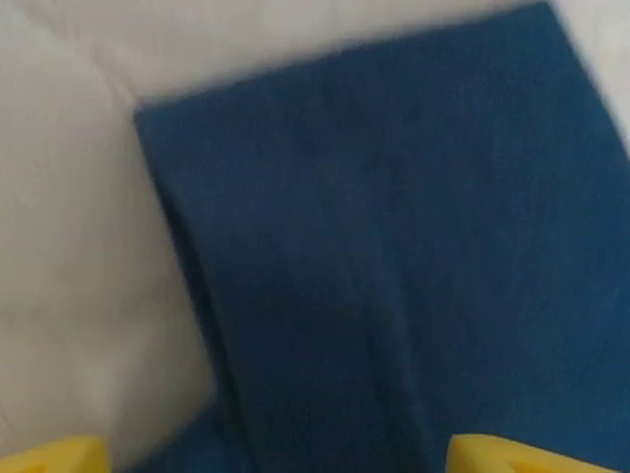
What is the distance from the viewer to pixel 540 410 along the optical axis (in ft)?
0.375

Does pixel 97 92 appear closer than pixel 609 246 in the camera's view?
Yes

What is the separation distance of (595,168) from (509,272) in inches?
0.94

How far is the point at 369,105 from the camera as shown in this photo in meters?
0.104

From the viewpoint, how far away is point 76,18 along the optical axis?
3.56 inches

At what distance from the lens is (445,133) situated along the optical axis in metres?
0.108

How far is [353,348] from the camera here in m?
0.104

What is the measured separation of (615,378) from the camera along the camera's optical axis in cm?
11.9

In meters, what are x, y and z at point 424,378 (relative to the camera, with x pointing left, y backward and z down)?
(-0.016, -0.107, 0.021)

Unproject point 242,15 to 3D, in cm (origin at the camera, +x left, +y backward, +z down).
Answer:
(1.0, -9.7, -3.2)

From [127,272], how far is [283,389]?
0.092ft

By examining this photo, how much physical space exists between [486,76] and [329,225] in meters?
0.035

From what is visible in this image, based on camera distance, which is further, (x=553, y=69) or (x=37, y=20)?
(x=553, y=69)

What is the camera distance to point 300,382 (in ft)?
0.334

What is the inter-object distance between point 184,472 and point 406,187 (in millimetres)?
53

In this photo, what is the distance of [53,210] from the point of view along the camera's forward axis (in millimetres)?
92

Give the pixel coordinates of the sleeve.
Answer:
(424, 262)

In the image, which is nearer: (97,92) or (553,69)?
(97,92)
